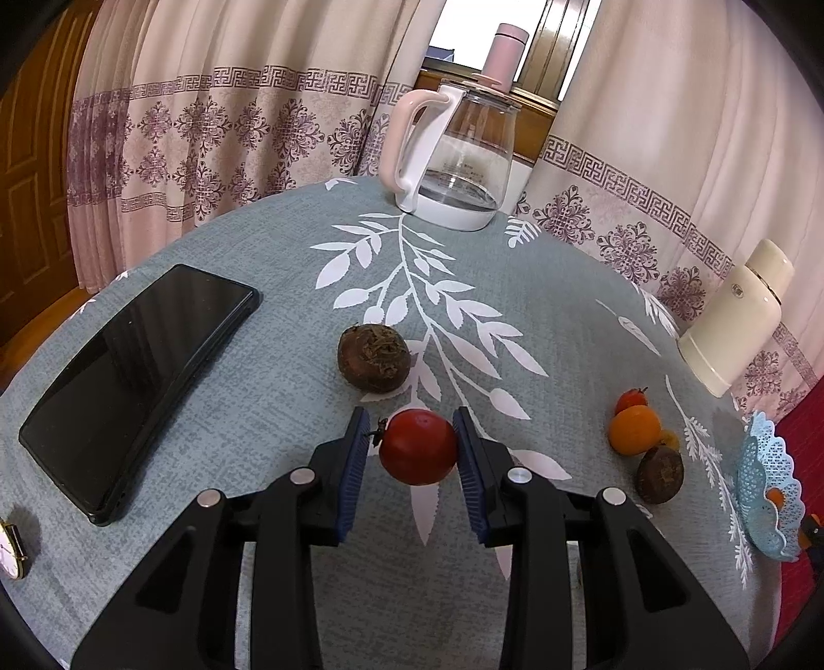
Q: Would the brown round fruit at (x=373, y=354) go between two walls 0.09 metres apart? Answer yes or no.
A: yes
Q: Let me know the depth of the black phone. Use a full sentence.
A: The estimated depth of the black phone from the camera is 0.138 metres.
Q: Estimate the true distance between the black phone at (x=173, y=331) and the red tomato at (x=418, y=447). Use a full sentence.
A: The red tomato at (x=418, y=447) lies at a distance from the black phone at (x=173, y=331) of about 0.143 metres.
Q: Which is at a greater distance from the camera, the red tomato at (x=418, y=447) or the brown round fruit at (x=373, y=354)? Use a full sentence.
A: Of the two, the red tomato at (x=418, y=447) and the brown round fruit at (x=373, y=354), the farther is the brown round fruit.
